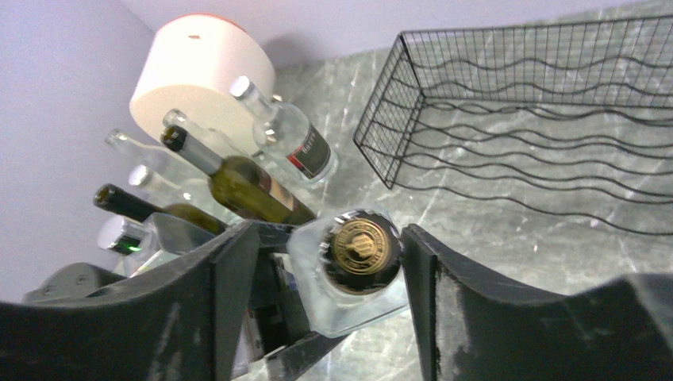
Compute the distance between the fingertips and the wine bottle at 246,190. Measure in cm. 32.8
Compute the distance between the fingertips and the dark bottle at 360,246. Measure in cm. 1.5
